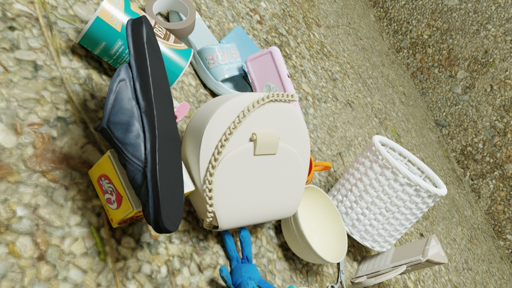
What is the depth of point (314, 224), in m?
0.665
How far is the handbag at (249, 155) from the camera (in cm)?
58.5
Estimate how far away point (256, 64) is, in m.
0.877
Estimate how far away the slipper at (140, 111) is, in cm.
43.9
